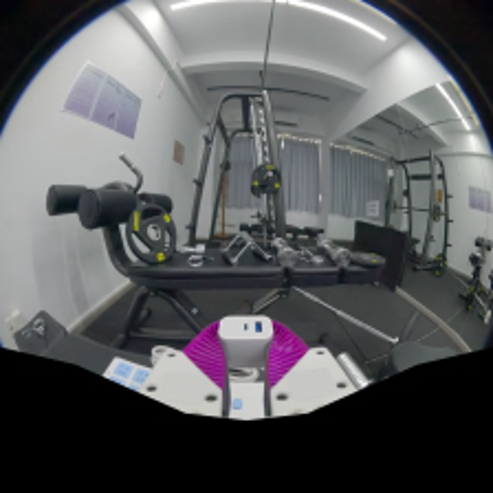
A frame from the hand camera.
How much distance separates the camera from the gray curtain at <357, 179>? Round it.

Approximately 163 inches

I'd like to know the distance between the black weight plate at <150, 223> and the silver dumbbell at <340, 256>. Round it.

Approximately 31 inches

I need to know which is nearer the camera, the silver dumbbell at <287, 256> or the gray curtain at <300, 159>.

The silver dumbbell

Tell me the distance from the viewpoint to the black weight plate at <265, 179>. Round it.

Approximately 73 inches

